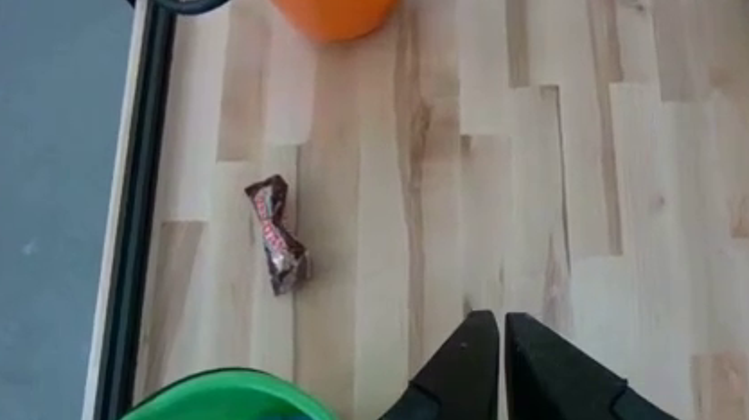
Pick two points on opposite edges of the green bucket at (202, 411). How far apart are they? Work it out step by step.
Physical span ≈ 11.8 cm
Edge pixels: (121, 419), (325, 408)
Span in pixels = sqrt((325 - 121)^2 + (419 - 408)^2) = 204 px
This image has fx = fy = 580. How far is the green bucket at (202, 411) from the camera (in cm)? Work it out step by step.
Distance = focal length * physical span / span in pixels = 580 * 11.8 / 204 = 33.5 cm
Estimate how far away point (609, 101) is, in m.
0.504
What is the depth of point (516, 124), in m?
0.505
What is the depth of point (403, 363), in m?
0.464
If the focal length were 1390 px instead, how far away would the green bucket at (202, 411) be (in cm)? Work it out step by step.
Distance = focal length * physical span / span in pixels = 1390 * 11.8 / 204 = 80.4 cm
